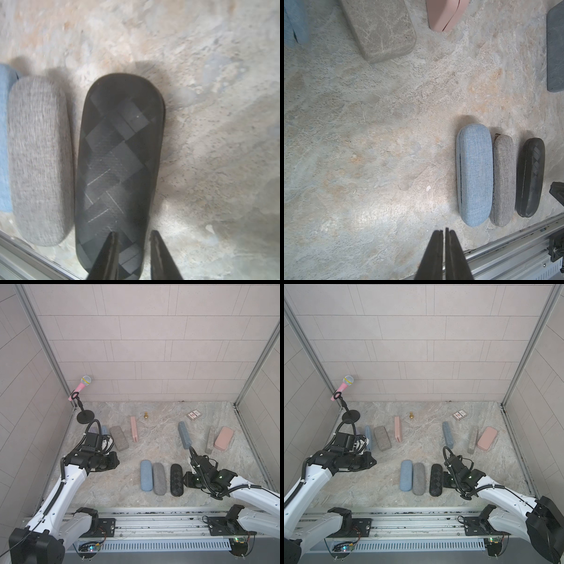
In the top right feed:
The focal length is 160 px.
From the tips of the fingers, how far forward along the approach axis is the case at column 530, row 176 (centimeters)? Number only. 18.2
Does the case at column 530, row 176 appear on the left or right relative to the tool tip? right
